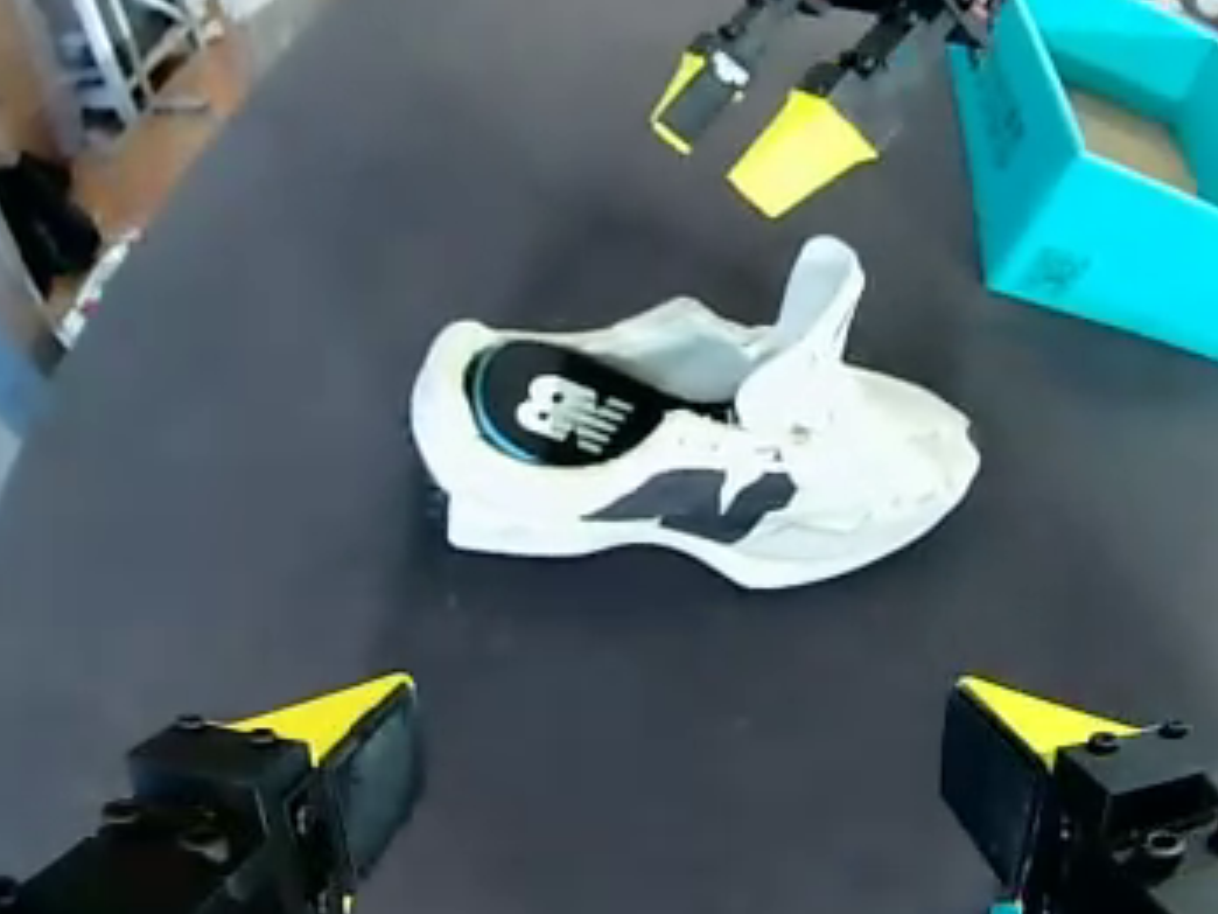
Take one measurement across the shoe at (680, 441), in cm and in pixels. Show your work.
Real size ~ 24.8 cm
Opposite edges: (447, 498), (917, 385)
Size in pixels = sqrt((917 - 447)**2 + (498 - 385)**2) = 483 px
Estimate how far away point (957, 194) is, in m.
0.556
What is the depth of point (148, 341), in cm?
40.2
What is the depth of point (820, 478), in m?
0.341
